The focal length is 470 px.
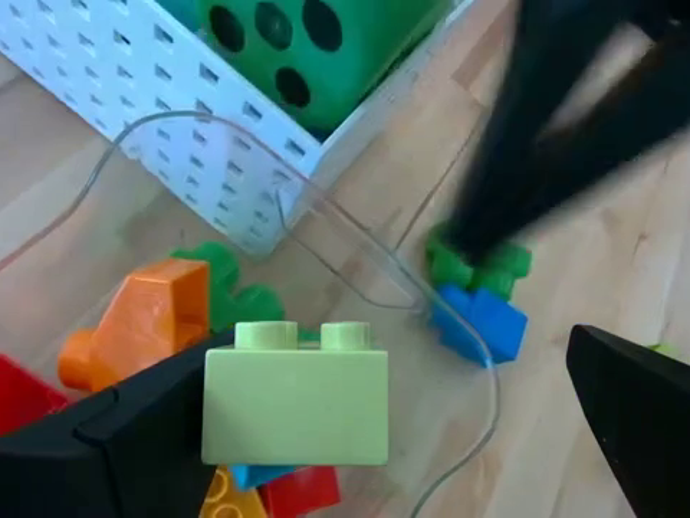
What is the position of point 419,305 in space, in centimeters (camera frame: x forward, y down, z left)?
(30.0, 3.0, -4.8)

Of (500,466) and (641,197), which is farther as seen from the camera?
(641,197)

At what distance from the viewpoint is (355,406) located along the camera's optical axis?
0.263 feet

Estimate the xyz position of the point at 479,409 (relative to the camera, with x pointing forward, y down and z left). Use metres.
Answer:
(0.290, 0.095, -0.086)

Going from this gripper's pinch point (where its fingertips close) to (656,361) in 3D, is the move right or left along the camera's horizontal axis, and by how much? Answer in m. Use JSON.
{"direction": "right", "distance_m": 0.040}

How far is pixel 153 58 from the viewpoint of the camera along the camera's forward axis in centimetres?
18.2

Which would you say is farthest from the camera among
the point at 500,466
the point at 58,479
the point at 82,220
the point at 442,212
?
the point at 442,212

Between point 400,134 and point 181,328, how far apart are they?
220mm

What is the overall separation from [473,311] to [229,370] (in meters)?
0.22

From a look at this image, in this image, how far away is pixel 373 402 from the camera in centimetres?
8.0

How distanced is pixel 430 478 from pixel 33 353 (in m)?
0.21

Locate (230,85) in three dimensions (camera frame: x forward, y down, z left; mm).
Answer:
(166, -61, 40)

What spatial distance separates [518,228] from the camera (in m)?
0.08

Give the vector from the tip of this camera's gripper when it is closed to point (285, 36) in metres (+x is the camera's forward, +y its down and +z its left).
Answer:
(0.056, -0.098, 0.037)

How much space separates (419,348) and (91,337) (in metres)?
0.18

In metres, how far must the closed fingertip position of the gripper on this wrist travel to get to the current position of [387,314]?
0.18

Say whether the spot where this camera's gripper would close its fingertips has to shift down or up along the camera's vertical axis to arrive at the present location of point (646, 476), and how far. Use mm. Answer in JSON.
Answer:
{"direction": "down", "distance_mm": 18}

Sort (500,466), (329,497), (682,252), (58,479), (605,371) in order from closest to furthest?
(58,479), (605,371), (329,497), (500,466), (682,252)

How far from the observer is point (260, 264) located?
273 millimetres

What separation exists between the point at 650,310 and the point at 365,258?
25.7 centimetres

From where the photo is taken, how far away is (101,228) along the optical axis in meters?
0.25

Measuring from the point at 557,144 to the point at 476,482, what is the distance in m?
0.26

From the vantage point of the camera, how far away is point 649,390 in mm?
77

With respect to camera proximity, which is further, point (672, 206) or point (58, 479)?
point (672, 206)

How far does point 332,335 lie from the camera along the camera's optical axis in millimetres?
85

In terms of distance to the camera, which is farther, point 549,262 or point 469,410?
point 549,262

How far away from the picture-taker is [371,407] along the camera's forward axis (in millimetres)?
80
